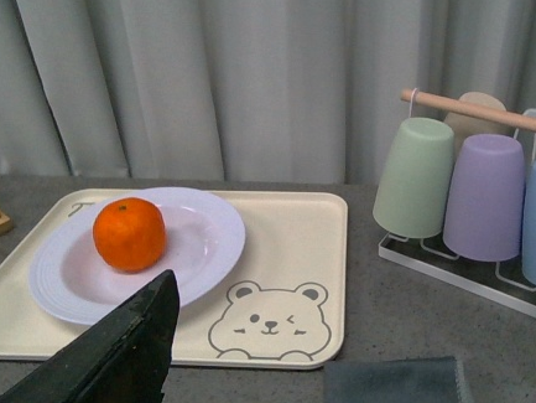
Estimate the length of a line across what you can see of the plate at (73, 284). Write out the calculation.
Physical size ≈ 22.1 cm
Opposite edges: (29, 274), (244, 231)
Size in the image = √((244 − 29)² + (274 − 231)²) = 219 px
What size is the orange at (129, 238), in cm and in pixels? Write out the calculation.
Physical size ≈ 7.8 cm
Opposite edges: (129, 197), (129, 270)
Size in the image = 270 − 197 = 73 px
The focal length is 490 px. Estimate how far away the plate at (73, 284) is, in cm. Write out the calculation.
Depth = focal length × physical size / size in the image = 490 × 22.1 / 219 = 49.4 cm
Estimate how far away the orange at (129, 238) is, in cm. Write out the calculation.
Depth = focal length × physical size / size in the image = 490 × 7.8 / 73 = 52.4 cm
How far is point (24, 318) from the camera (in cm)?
49.1
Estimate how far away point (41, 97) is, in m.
0.671
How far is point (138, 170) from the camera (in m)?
0.736
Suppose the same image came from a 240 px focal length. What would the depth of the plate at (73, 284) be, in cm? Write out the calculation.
Depth = focal length × physical size / size in the image = 240 × 22.1 / 219 = 24.2 cm
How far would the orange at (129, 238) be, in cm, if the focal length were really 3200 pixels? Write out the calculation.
Depth = focal length × physical size / size in the image = 3200 × 7.8 / 73 = 341.9 cm
